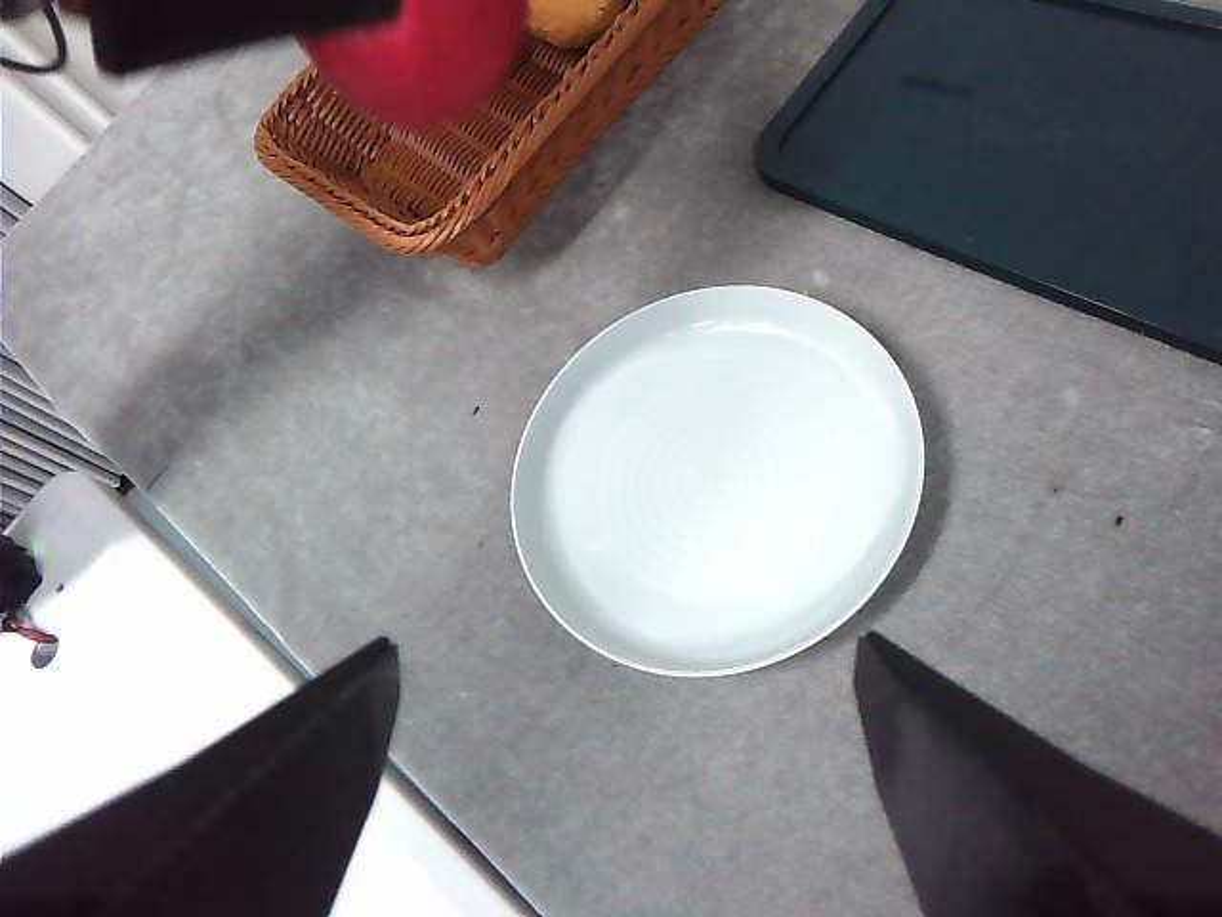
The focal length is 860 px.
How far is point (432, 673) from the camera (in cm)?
40.3
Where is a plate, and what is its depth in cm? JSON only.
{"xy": [720, 480], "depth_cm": 38.9}
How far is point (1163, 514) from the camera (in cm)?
32.4
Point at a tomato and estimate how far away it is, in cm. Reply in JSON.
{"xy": [422, 46], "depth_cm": 25.4}
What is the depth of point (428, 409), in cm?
47.0
